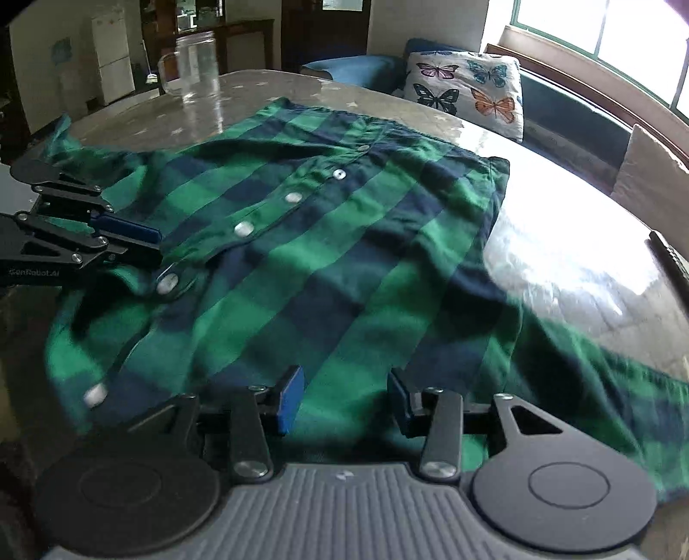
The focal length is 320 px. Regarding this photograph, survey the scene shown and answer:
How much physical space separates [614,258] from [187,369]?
0.430 m

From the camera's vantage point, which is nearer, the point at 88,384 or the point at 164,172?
the point at 88,384

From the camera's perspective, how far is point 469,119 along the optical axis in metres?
1.241

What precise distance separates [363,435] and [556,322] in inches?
6.06

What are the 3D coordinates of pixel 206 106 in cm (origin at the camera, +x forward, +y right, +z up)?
(45.9, -24.8, 34.6)

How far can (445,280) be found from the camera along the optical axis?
8.19 inches

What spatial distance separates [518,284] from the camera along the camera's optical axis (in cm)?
23.3

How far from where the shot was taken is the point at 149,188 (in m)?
0.265

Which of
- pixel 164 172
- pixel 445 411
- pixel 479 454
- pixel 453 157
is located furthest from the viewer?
pixel 453 157

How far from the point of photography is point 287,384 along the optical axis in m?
0.107

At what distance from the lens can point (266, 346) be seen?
0.173m

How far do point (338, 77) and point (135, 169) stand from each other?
1.319 metres

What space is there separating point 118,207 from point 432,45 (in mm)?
1935

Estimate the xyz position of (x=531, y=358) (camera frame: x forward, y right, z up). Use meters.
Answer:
(0.179, 0.120, -0.038)

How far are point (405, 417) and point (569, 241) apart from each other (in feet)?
1.010

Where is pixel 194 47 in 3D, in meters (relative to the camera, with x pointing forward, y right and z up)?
(0.406, -0.281, 0.469)

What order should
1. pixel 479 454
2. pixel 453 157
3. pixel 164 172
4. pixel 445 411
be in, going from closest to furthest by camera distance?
1. pixel 445 411
2. pixel 479 454
3. pixel 164 172
4. pixel 453 157

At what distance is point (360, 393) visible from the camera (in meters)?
0.165

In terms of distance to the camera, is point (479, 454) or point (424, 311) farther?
point (424, 311)

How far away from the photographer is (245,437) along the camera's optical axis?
0.223ft

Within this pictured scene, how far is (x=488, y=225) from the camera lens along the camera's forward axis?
256mm

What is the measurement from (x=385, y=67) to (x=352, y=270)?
1.763m
